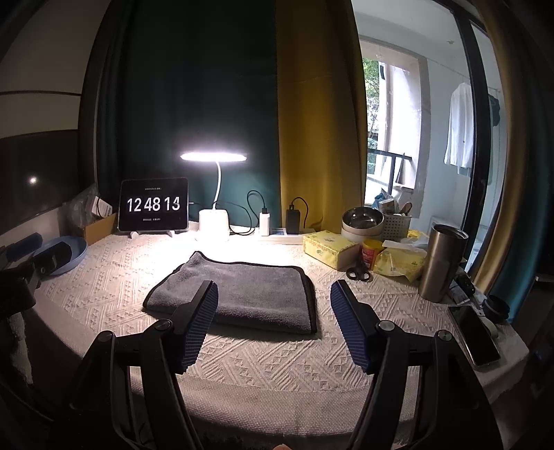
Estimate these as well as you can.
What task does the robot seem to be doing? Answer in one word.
Folding
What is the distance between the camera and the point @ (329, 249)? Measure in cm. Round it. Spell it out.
fifty centimetres
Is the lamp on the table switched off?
No, the lamp is lit.
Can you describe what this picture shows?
Two black robot arms reach over a cloth-covered table with a folded gray cloth in the middle, a lit lamp and a digital clock behind it, and assorted household items on the right.
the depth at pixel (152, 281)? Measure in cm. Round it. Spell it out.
forty centimetres
